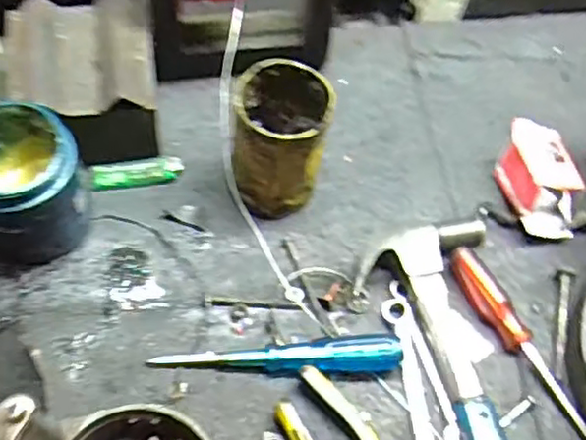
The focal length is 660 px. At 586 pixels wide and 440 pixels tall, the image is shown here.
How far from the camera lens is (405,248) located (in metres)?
0.547

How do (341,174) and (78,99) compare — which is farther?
(341,174)

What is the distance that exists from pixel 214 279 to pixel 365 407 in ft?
0.525

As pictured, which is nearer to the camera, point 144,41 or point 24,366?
point 24,366

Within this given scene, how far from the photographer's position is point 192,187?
600mm

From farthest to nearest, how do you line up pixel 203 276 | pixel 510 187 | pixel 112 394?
1. pixel 510 187
2. pixel 203 276
3. pixel 112 394

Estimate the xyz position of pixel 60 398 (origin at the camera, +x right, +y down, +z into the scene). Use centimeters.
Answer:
(-18.1, 13.8, 48.6)

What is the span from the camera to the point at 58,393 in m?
0.488

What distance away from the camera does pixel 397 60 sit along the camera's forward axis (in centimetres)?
69.6

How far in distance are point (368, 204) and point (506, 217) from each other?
12.1 cm

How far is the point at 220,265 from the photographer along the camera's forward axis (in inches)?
21.88

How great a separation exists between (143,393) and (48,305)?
11.1 cm

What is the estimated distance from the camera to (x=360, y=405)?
0.509 m

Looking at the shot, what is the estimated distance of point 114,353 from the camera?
510mm

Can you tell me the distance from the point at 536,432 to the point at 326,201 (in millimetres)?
255

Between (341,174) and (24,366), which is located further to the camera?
(341,174)

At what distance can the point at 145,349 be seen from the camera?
20.21 inches

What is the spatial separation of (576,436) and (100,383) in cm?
36.5

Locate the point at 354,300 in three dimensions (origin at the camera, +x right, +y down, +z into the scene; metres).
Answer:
(0.050, 0.068, 0.555)

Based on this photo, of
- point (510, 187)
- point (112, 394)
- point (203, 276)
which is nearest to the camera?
point (112, 394)

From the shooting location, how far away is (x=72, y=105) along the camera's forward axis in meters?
0.529

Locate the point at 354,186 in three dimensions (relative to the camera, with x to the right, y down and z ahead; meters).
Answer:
(0.055, -0.030, 0.618)

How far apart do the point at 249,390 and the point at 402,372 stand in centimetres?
12.2
